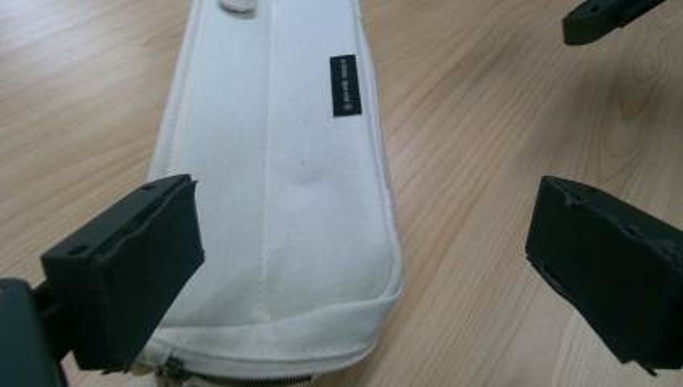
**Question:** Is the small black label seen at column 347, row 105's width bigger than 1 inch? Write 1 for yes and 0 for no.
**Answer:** 0

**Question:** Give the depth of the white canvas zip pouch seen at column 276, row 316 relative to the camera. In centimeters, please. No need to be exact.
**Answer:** 12

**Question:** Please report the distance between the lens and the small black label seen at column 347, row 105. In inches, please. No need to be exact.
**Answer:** 6

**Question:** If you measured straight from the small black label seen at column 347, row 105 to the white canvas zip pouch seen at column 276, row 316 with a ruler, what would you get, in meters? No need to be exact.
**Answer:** 0.09

